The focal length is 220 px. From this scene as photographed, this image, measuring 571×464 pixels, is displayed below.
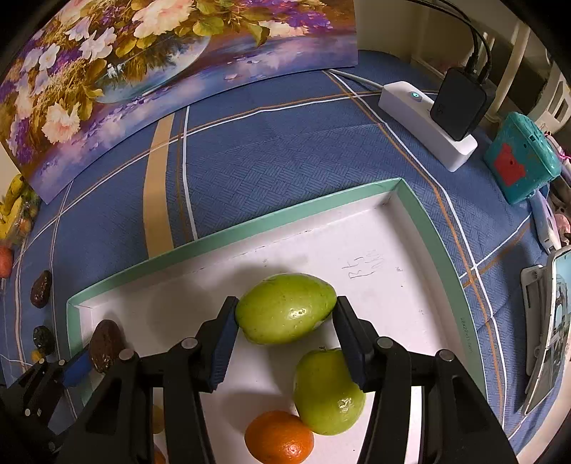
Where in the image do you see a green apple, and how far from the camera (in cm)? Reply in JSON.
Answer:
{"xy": [327, 391], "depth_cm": 8.3}

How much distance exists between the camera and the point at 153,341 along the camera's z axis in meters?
0.131

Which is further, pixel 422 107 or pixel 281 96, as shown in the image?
pixel 281 96

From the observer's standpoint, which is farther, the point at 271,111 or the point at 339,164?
the point at 271,111

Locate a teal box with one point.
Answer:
(521, 157)

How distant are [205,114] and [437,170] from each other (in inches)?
10.05

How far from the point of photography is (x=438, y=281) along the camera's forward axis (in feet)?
0.385

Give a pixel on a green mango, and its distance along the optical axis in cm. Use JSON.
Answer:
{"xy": [286, 307], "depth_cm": 9.6}

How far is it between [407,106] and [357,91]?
76 millimetres

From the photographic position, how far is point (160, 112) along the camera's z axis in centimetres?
21.9

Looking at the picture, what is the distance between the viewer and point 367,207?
0.148 metres

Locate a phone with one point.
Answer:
[553,321]

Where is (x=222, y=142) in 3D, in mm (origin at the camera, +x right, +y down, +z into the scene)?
(-58, -98, 186)

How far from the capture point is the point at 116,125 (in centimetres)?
20.2

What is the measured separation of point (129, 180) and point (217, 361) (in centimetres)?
21.6

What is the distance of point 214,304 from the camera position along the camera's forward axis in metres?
0.138

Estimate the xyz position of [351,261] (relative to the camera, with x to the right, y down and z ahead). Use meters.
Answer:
(0.044, 0.011, 0.140)

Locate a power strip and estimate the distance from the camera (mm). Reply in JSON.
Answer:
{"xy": [427, 125], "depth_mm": 156}

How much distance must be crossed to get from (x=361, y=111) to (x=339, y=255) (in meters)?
0.165

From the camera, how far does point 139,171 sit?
188mm

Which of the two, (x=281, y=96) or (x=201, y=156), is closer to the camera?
(x=201, y=156)

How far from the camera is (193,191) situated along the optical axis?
16.6 cm
